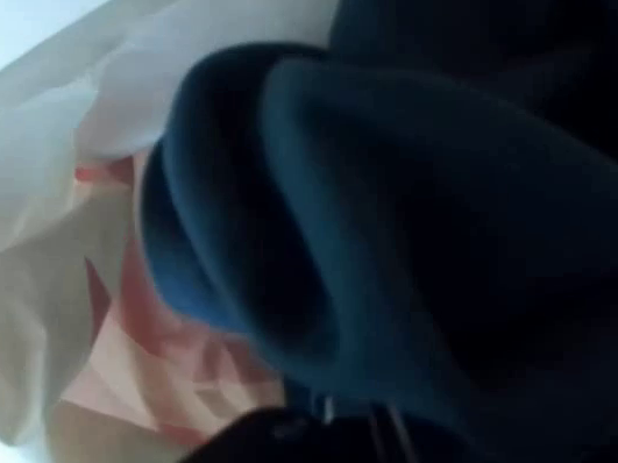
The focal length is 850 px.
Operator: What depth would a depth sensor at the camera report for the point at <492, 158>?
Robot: 11 cm
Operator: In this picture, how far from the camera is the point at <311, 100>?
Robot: 11 cm
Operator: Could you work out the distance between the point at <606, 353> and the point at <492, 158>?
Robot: 3 cm
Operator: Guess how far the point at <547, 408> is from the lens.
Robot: 10 cm
